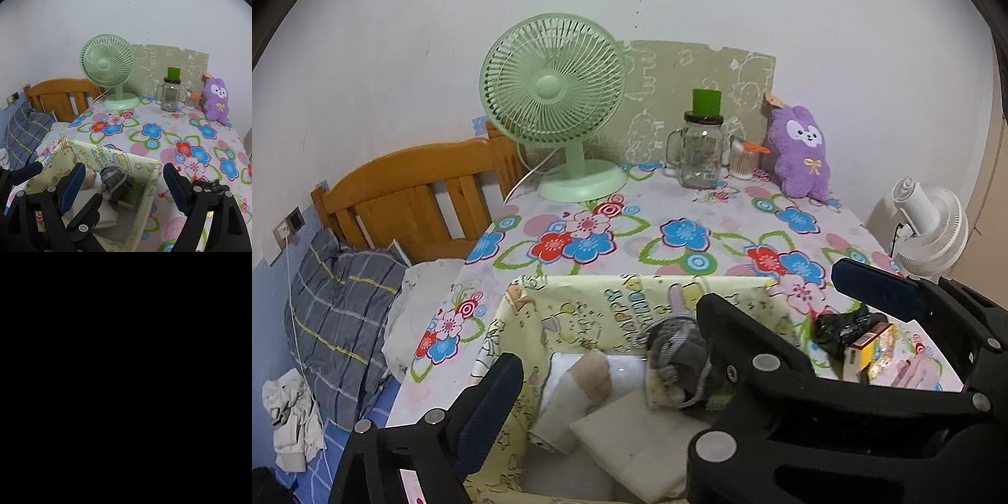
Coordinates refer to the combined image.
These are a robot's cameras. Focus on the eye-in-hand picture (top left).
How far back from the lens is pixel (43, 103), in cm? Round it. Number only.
90

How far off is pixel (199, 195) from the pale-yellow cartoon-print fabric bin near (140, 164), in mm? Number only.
130

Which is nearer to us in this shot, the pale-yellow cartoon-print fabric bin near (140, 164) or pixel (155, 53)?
pale-yellow cartoon-print fabric bin near (140, 164)

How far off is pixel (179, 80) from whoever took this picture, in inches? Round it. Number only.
16

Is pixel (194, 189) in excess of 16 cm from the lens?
No

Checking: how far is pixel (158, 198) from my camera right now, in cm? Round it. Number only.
21

